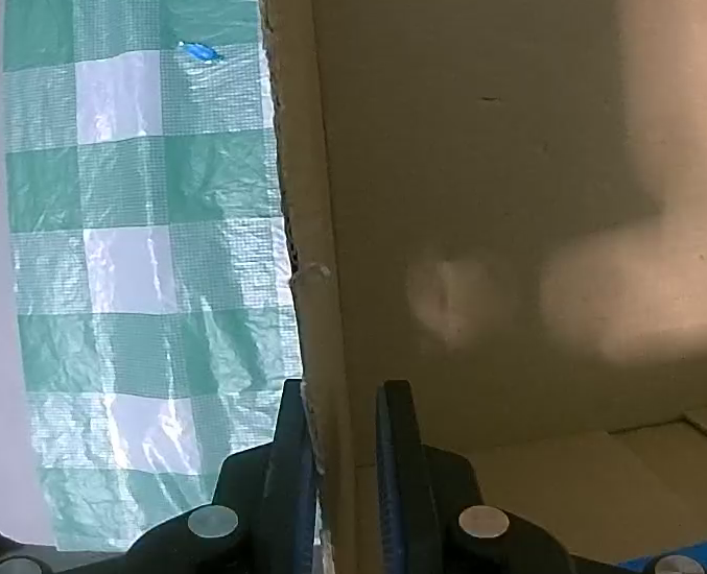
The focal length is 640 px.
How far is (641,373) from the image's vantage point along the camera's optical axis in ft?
0.72

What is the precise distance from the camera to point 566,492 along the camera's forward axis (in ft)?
0.60

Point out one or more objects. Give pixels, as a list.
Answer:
- cardboard box (303, 114)

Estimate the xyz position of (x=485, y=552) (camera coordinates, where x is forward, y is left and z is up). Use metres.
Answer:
(0.077, -0.017, -0.035)

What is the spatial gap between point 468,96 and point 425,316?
0.246 ft

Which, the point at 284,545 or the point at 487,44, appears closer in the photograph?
the point at 284,545

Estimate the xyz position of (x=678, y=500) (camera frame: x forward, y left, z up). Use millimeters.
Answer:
(166, -96, -65)

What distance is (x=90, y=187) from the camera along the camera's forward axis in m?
0.21

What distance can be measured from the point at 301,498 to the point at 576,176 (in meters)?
0.16

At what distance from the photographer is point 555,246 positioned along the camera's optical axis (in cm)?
21.1

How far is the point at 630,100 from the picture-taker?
204 millimetres

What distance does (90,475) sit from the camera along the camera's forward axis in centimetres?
22.2

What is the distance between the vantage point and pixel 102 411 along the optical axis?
0.22 meters

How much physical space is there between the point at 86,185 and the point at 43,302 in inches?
1.81

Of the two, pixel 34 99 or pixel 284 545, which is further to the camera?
pixel 34 99

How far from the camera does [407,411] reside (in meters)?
0.11

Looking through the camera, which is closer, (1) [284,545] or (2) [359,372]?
(1) [284,545]

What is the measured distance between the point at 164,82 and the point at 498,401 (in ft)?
0.52
